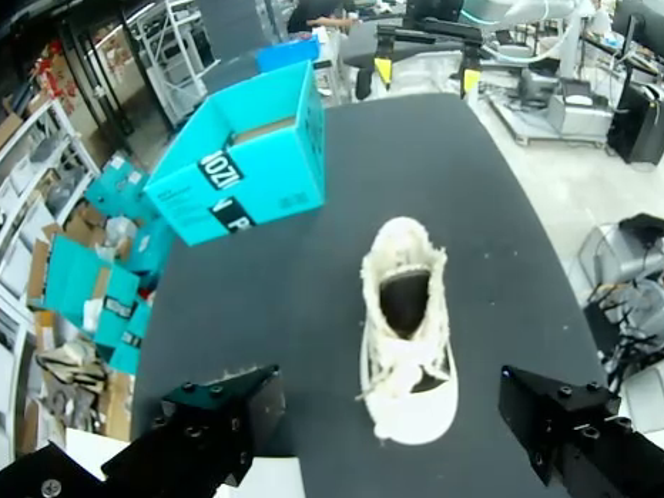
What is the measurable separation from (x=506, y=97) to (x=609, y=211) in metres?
1.282

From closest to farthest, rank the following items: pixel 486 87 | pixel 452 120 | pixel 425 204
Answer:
pixel 425 204
pixel 452 120
pixel 486 87

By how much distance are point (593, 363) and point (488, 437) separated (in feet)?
0.533

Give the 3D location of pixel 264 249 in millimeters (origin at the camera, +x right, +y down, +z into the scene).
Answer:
(-111, 0, 483)

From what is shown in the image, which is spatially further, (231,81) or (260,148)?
(231,81)

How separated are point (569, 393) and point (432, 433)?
21.8 centimetres

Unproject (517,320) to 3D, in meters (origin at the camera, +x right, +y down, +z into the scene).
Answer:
(0.220, 0.086, 0.304)

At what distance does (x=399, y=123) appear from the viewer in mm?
633

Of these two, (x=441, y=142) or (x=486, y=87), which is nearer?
(x=441, y=142)

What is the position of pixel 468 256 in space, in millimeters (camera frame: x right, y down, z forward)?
(182, 9, 377)

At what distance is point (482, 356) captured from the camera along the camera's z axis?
293mm

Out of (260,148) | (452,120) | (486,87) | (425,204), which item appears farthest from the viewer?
(486,87)

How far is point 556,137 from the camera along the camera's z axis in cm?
147.7

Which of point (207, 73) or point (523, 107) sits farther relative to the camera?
point (523, 107)

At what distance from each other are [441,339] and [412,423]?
0.084 m

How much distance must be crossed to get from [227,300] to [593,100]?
2.301 metres

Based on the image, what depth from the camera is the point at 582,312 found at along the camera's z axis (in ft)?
0.921

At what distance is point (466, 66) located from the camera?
28.7 centimetres

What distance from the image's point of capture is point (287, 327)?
385 mm

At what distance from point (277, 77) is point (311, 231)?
0.472 metres

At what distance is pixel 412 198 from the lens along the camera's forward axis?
47.0 centimetres

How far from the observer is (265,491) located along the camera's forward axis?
0.253 meters

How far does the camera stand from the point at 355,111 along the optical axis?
0.714m
